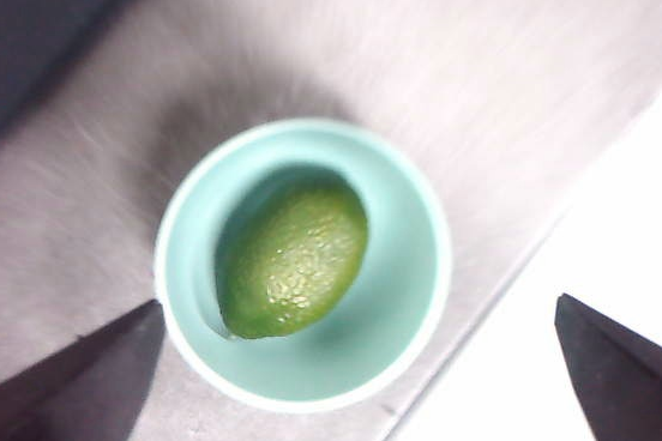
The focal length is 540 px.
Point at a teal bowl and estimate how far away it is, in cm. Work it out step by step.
Pixel: (326, 366)
Opposite edges: (199, 163), (405, 368)
Size in the image = sqrt((405 - 199)^2 + (368 - 163)^2) = 291 px
Physical size ≈ 12.3 cm
Depth = focal length * physical size / size in the image = 540 * 12.3 / 291 = 22.8 cm
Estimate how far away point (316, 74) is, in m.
0.283
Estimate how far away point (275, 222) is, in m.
0.233
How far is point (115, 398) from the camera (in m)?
0.102
